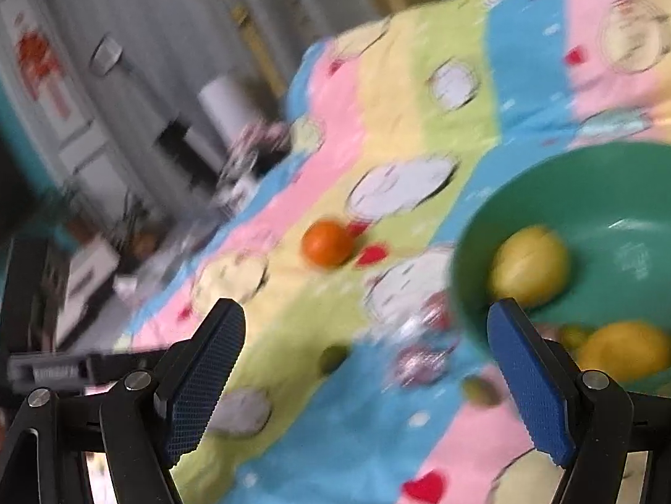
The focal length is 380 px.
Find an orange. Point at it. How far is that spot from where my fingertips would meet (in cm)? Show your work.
Where the fingertips would meet: at (371, 305), depth ≈ 12.9 cm
Orange: at (327, 245), depth ≈ 42.7 cm
Forward = object depth − fingertip depth = 42.7 − 12.9 = 29.8 cm
Right of the fingertips ≈ -4.6 cm
Down from the fingertips ≈ 1.4 cm
Straight-line distance = √(forward² + right² + down²) = √(29.8² + (-4.6)² + 1.4²) = 30.2 cm
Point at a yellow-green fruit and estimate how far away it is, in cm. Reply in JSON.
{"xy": [530, 270], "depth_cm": 24.6}
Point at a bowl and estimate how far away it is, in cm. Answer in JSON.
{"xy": [650, 222], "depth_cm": 24.4}
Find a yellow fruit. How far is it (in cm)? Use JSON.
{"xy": [629, 351], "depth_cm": 15.1}
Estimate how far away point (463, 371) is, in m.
0.250
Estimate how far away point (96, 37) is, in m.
1.611
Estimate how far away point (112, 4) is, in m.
1.411
